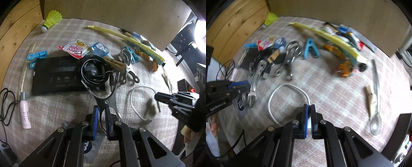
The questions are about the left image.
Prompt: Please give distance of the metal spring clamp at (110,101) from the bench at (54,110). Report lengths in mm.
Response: Close to 108 millimeters.

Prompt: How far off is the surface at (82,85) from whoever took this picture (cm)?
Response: Depth: 14.9 centimeters.

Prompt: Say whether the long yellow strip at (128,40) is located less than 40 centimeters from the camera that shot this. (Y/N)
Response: Y

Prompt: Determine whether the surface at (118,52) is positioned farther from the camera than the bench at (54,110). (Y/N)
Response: Y

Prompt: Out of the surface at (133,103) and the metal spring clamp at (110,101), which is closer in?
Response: the metal spring clamp at (110,101)

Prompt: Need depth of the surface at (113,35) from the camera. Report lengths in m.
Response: About 0.223 meters.

